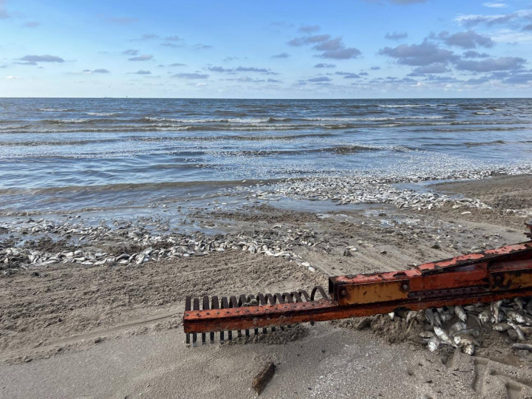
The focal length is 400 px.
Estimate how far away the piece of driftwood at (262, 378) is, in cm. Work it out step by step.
Edge pixels: (274, 362), (254, 390)
True span: about 28.2 cm
Apparent span = sqrt((274 - 254)^2 + (390 - 362)^2) = 34 px
Depth = focal length * true span / apparent span = 400 * 28.2 / 34 = 331.8 cm
